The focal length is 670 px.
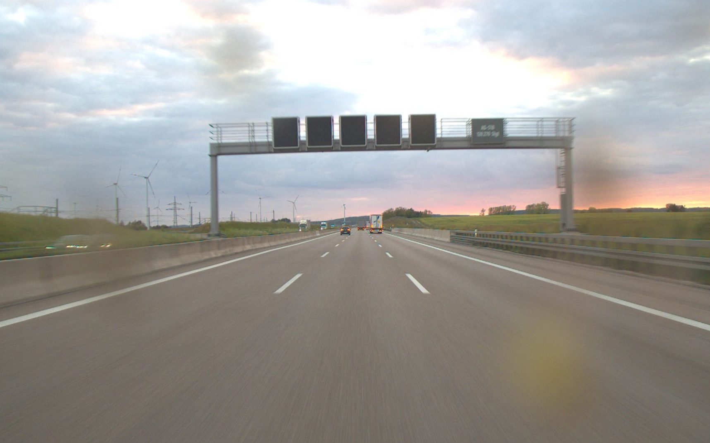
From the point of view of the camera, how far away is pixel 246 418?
222 inches

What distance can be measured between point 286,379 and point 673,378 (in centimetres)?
413

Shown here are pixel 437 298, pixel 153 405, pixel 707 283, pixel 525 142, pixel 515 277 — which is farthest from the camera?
pixel 525 142

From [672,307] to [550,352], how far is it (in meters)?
7.36

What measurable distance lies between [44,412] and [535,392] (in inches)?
179

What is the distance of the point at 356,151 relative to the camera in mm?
36259

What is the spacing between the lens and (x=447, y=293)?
16804 millimetres

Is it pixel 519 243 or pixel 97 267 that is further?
pixel 519 243

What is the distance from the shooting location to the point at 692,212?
25185mm

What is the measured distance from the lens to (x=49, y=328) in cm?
1108

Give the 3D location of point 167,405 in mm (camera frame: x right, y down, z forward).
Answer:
(-1688, 1582, 6092)

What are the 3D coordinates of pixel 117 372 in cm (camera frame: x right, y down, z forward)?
(-266, 161, 757)

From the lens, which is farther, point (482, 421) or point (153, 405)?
point (153, 405)

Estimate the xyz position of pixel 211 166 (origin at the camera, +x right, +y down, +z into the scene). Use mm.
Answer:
(-7786, -2865, 36570)

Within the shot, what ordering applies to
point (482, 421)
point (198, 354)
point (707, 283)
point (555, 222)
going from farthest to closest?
point (555, 222), point (707, 283), point (198, 354), point (482, 421)

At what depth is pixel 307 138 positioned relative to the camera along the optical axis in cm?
3628

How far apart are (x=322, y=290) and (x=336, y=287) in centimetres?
80

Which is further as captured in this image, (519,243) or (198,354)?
(519,243)

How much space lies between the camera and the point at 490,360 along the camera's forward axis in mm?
8158

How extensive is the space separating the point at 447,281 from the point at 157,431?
52.1 feet

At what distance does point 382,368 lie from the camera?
7718 millimetres

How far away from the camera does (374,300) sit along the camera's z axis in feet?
49.3

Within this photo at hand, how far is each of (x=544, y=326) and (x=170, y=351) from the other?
5.89 m
